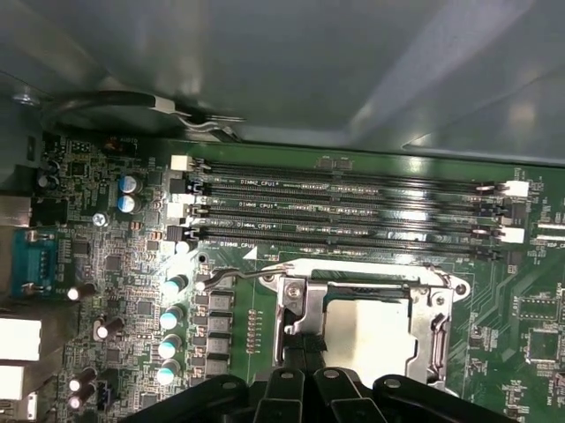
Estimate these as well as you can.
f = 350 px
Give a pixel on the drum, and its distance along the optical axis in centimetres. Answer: I can't tell, because I don't see any drum.
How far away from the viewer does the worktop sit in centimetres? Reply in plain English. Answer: I can't tell, because I don't see any worktop.
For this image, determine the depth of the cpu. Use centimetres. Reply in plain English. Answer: The camera is 16.5cm from the cpu.
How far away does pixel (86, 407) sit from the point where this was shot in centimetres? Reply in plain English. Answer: Roughly 16.7cm.
